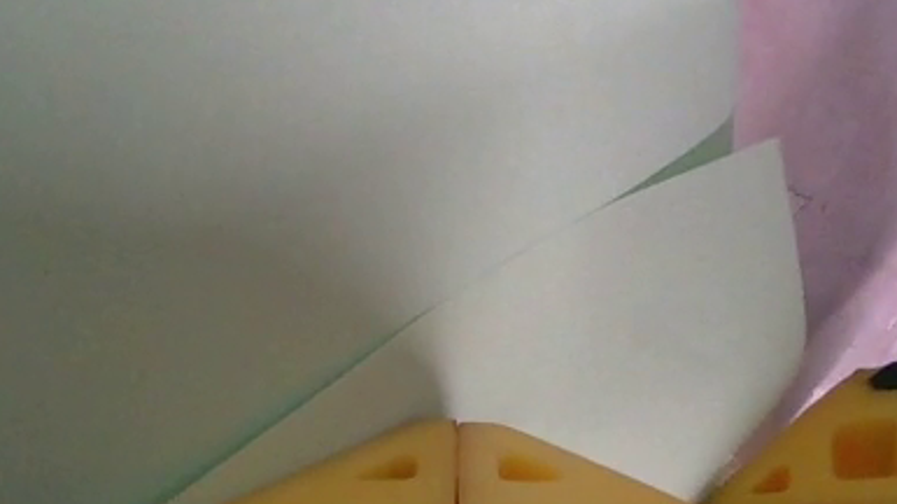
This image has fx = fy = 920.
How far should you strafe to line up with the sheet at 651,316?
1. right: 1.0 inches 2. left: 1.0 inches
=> 1
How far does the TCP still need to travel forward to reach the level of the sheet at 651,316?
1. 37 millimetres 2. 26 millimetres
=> 2
